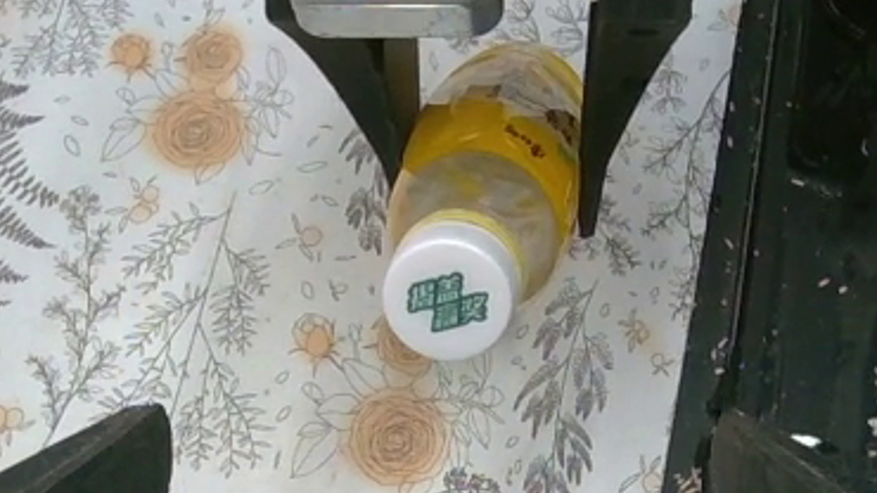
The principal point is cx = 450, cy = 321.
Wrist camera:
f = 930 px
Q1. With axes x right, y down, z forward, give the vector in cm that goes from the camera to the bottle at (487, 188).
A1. (0.9, -3.3, 23.2)

